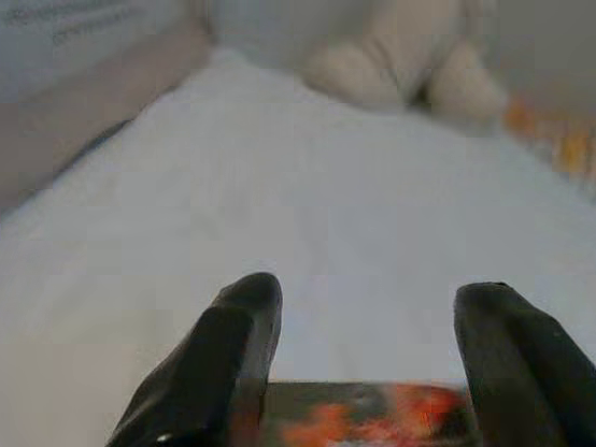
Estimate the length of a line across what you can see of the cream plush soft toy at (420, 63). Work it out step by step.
Physical size ≈ 38.5 cm
Endpoints: (307, 63), (483, 63)
Size in pixels = 483 - 307 = 176 px
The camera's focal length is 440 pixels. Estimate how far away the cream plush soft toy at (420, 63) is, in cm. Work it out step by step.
Distance from the camera = focal length × physical size / size in pixels = 440 × 38.5 / 176 = 96.2 cm
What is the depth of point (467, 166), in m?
0.788
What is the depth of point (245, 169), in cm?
50.3
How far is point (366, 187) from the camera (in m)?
0.551
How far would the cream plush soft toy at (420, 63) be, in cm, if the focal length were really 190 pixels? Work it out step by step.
Distance from the camera = focal length × physical size / size in pixels = 190 × 38.5 / 176 = 41.6 cm
